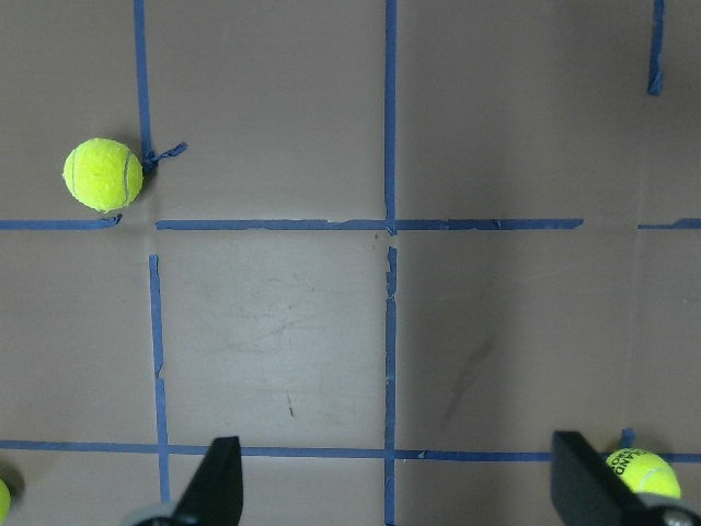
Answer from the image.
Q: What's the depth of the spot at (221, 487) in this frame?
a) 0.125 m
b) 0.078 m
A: a
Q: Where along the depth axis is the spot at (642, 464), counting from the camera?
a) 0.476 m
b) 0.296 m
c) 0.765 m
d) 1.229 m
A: a
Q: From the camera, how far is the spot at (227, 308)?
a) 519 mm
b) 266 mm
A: a
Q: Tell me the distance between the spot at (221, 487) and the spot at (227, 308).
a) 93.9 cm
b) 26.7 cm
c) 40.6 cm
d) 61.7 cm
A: c
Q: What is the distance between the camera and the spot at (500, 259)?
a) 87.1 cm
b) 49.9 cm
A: b
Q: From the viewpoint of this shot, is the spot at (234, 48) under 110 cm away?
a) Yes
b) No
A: a
